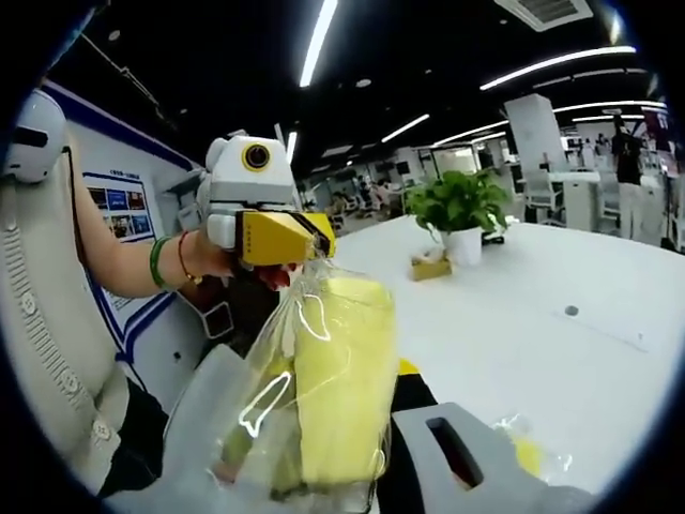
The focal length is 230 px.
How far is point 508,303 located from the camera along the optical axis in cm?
43.2

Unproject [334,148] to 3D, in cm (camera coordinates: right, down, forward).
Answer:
(-24.0, -270.0, 536.5)

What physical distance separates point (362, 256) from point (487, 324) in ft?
2.698

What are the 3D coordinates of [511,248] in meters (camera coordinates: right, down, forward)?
(0.635, -0.018, 0.689)

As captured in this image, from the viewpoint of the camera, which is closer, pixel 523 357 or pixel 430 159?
pixel 523 357

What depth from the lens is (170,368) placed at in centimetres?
128.7

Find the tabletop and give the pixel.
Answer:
(557, 353)

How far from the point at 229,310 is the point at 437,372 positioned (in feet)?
5.892

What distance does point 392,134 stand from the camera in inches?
197.63

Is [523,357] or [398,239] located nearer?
[523,357]

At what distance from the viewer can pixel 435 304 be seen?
55.4cm

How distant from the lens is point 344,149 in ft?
17.528

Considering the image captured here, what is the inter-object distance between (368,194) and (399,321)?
17.223 feet

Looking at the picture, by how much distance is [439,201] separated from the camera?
65.2 cm

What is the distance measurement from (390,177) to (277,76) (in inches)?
147.32

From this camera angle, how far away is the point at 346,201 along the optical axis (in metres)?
5.612

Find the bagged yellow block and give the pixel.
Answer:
[338,375]

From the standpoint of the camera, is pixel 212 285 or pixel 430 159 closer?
pixel 212 285

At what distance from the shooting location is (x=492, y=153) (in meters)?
4.145
